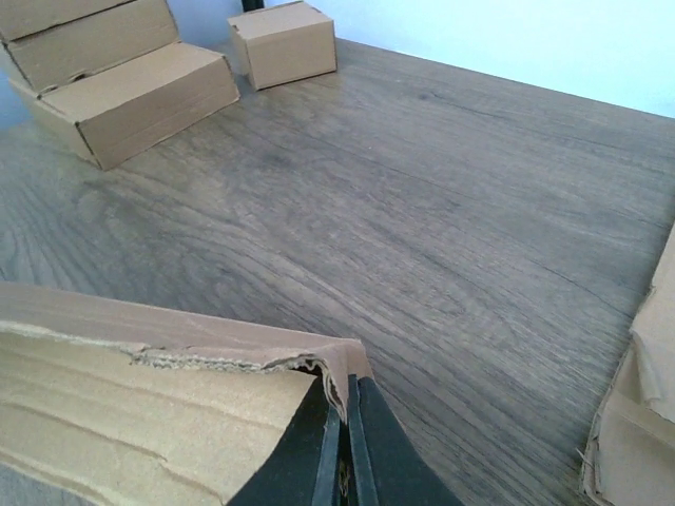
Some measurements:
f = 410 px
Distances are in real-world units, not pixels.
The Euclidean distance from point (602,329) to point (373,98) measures 0.34 metres.
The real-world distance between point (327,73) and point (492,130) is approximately 0.24 metres.
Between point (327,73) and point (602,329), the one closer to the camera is point (602,329).
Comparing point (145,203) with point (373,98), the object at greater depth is point (373,98).
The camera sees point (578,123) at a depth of 0.40 metres.
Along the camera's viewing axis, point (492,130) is 0.41 metres out.
